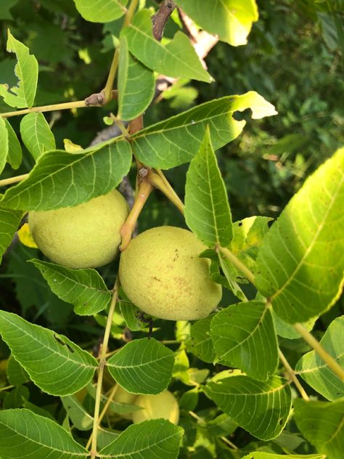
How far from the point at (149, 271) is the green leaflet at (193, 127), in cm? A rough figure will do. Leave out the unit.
8
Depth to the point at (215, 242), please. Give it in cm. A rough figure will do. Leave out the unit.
38
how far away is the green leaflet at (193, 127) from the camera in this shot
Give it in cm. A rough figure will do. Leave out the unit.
41
